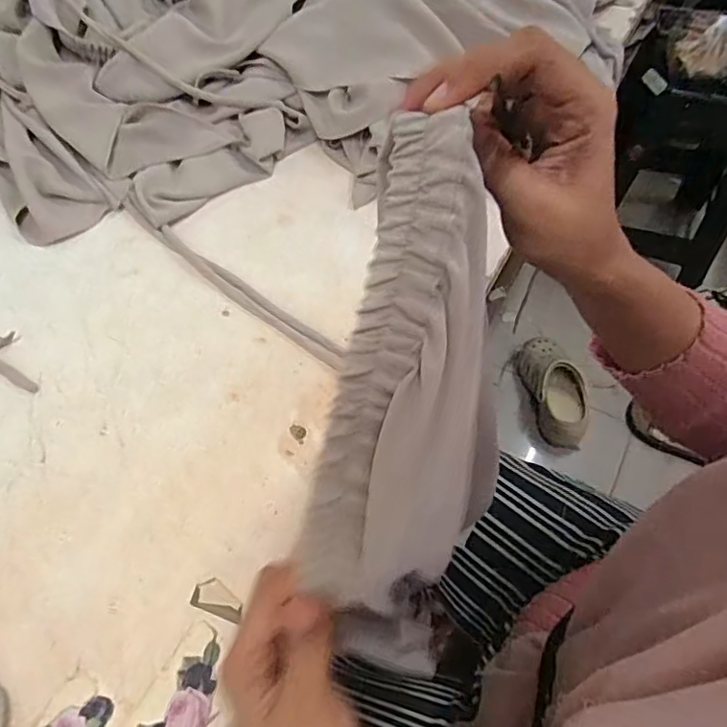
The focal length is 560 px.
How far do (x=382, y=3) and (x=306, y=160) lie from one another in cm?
18.1

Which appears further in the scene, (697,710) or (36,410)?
(36,410)

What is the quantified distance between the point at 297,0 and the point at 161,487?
54.3cm

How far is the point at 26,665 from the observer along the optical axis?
1.180 feet

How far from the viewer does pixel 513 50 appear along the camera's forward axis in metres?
0.211

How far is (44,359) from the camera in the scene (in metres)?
0.476

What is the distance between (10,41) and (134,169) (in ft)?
0.662

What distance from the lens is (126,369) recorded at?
474 millimetres

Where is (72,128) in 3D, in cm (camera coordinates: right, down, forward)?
(-30.0, -24.1, 57.6)

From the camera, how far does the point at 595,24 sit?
0.647 metres

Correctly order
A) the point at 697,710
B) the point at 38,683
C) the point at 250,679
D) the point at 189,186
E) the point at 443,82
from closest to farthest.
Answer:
the point at 697,710 → the point at 443,82 → the point at 250,679 → the point at 38,683 → the point at 189,186

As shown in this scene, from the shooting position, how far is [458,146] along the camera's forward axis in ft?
0.710

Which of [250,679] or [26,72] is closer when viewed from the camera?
[250,679]

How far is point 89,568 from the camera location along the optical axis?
1.285 ft

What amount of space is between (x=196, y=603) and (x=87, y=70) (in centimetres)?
53.9

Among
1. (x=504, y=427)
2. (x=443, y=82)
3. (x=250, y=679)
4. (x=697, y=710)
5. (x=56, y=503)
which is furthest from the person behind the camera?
(x=504, y=427)

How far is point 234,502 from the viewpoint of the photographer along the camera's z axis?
16.28 inches

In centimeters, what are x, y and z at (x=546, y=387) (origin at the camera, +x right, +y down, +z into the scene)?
(39.1, 5.2, 119.8)

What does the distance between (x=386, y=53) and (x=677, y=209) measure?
130.4 cm

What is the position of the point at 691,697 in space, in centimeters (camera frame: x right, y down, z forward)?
(10.7, 10.9, 18.2)

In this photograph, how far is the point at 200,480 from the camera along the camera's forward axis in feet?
1.391

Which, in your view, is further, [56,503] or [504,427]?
[504,427]

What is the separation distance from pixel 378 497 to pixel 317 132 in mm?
460
